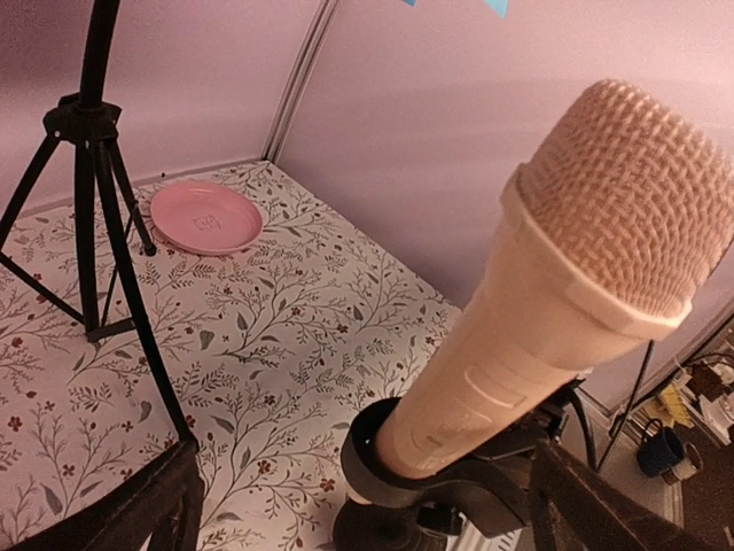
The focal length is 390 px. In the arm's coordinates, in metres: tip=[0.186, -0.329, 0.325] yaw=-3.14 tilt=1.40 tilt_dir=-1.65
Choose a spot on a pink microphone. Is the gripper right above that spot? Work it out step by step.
Pink microphone: at (539, 299)
Spot straight below the gripper: (364, 468)
Error right in the image: about 0.006 m
Error up in the image: about 0.006 m
Image right, in the arm's axes = (cos(yaw), sin(yaw)) = (cos(-3.14), sin(-3.14)) = (-1.000, -0.002)
Image up, in the arm's axes = (-sin(yaw), cos(yaw)) = (0.002, -1.000)
Move = error right * image right + error up * image up = 0.006 * (-1.000, -0.002) + 0.006 * (0.002, -1.000) = (-0.006, -0.006) m
Goal = tip + move = (0.186, -0.329) + (-0.006, -0.006) = (0.180, -0.335) m
Length of the move = sqrt((-0.006)^2 + (-0.006)^2) = 0.008 m
Lined up (within 0.02 m)? 0.008 < 0.02, so yes
